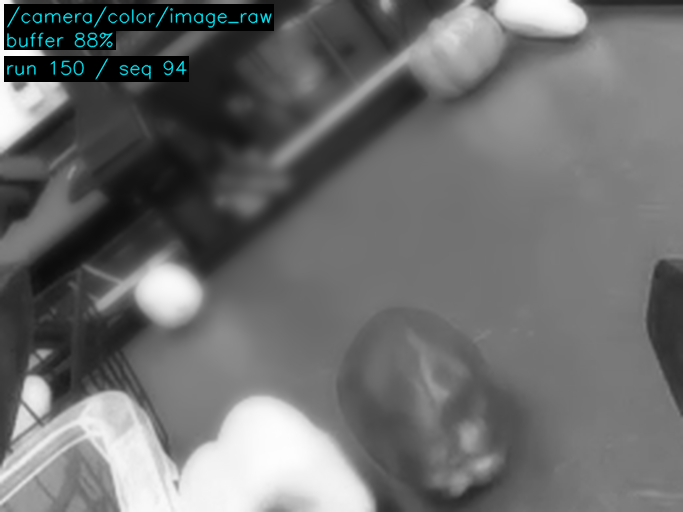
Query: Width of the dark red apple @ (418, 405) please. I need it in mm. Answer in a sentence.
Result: The real width of the dark red apple @ (418, 405) is roughly 79 millimetres.
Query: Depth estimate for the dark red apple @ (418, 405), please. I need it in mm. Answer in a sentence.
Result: Looking through the camera, the dark red apple @ (418, 405) is about 328 millimetres away.
